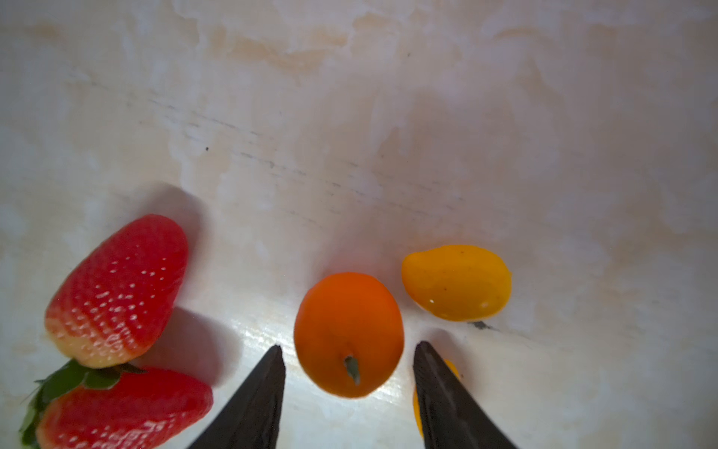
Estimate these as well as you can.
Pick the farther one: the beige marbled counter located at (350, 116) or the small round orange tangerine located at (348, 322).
beige marbled counter
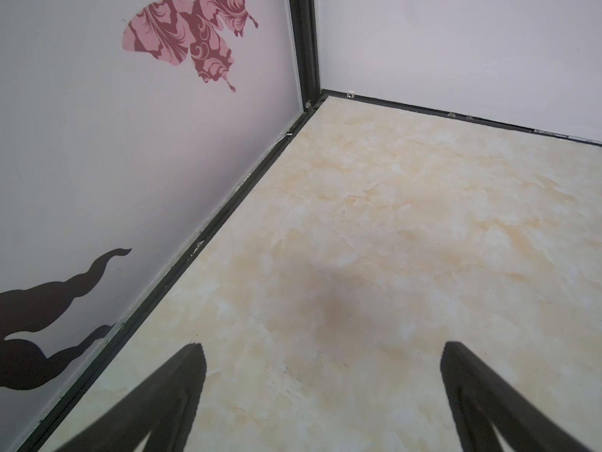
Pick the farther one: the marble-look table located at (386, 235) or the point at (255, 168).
point at (255, 168)
